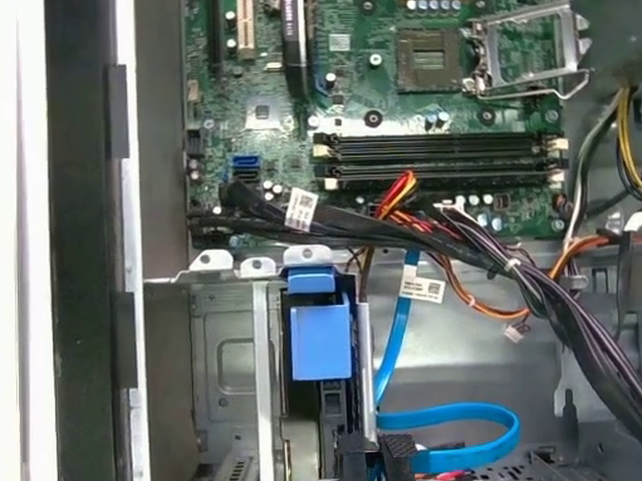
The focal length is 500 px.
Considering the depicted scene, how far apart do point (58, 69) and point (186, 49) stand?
0.175m

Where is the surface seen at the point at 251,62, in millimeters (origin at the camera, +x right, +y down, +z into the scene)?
(-44, -114, 328)

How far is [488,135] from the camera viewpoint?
0.319 m

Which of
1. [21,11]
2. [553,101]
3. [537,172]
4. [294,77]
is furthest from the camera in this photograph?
[21,11]

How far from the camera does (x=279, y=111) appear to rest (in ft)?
1.068

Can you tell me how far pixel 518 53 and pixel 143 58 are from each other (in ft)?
0.799

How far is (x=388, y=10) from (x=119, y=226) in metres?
0.246

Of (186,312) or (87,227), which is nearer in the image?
(87,227)

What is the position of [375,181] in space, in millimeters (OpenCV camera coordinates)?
(33, -36, 305)

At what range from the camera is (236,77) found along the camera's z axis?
0.326 m

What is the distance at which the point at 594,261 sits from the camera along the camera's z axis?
0.931 ft

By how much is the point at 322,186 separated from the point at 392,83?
0.269 feet

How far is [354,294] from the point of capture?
190 mm

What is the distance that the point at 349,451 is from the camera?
15.0 centimetres

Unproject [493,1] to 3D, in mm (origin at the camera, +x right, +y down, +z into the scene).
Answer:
(114, -158, 332)

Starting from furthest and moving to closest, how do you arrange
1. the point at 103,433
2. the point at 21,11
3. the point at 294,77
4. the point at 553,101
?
the point at 21,11 > the point at 553,101 > the point at 294,77 > the point at 103,433

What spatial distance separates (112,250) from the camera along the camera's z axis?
16.5 cm

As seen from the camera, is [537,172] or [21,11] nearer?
[537,172]

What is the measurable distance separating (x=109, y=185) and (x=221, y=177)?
156 mm

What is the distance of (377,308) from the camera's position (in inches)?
13.10

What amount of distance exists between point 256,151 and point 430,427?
0.708 ft

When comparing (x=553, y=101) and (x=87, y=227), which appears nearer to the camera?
(x=87, y=227)

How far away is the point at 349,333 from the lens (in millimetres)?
177
